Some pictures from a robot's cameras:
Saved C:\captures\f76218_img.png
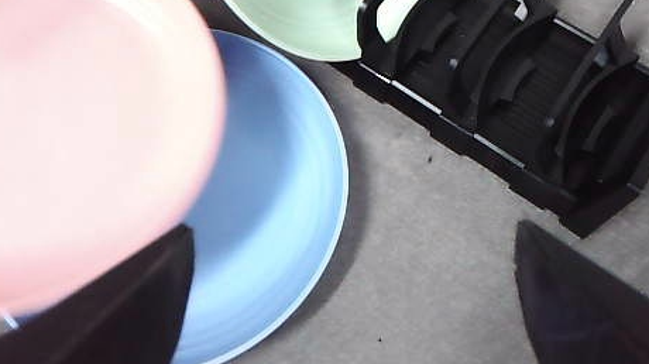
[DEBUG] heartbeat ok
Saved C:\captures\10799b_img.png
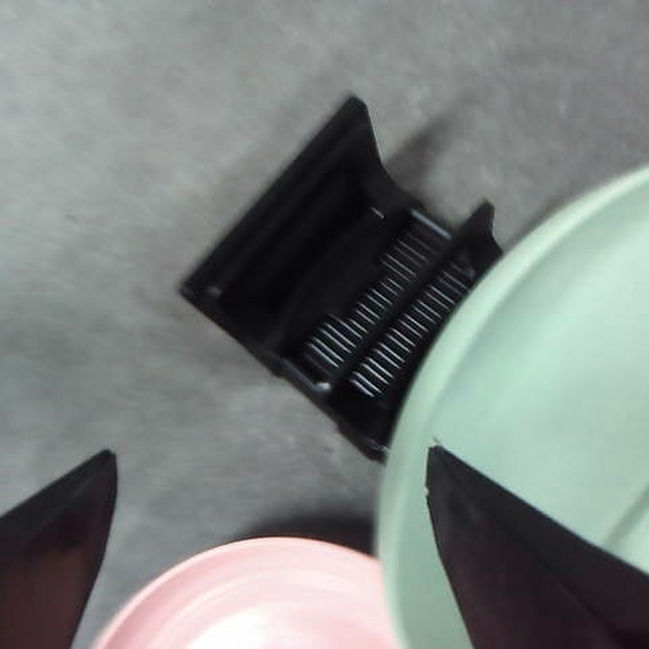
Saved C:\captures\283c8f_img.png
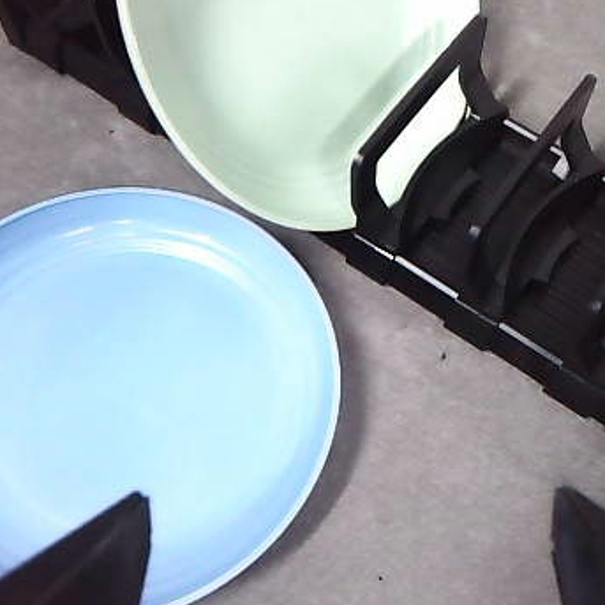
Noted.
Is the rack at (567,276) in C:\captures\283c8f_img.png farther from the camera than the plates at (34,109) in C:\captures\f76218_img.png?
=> Yes
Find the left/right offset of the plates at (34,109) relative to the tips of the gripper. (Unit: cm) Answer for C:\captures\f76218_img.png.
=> left: 16.2
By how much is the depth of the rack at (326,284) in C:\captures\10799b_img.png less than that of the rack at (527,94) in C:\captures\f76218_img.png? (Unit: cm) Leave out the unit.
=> 10.6
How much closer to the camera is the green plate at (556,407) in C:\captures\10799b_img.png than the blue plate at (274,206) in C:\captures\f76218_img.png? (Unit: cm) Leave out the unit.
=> 16.1
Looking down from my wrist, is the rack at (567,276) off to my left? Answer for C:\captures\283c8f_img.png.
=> No
